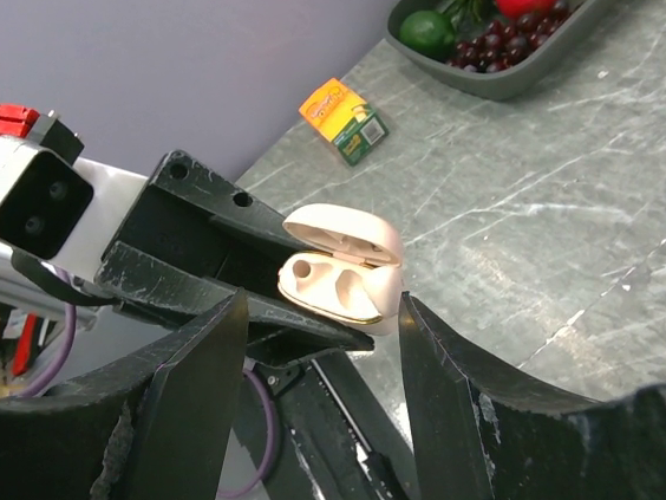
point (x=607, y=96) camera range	507mm
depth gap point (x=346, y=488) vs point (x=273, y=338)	236mm
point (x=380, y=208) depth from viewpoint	598mm
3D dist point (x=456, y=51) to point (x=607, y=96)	192mm
